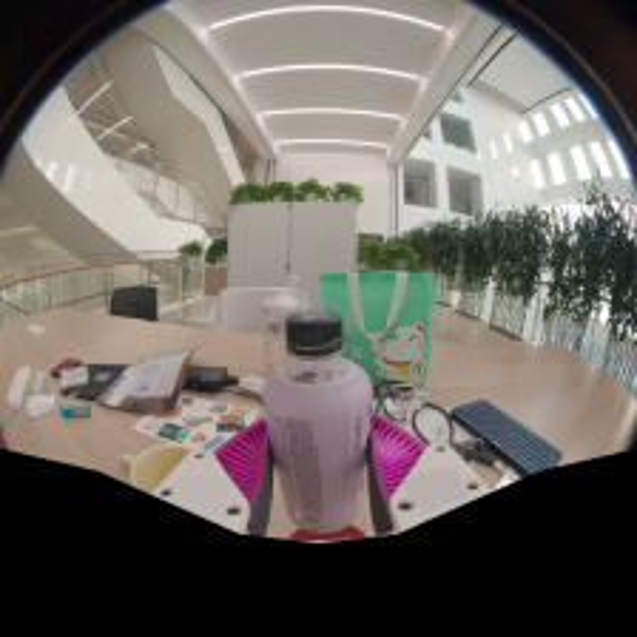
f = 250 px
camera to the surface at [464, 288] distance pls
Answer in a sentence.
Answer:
The camera is 3.40 m from the surface at [464, 288].
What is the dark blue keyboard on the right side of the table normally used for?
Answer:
It is used for typing on a computer or other device.
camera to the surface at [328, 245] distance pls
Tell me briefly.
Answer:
Roughly 2.84 m from the viewpoint.
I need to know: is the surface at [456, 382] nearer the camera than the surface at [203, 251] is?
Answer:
Yes.
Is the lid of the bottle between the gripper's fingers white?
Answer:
No, the lid is black.
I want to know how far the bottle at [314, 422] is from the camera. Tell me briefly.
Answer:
Close to 0.10 m.
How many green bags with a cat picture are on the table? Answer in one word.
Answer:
One
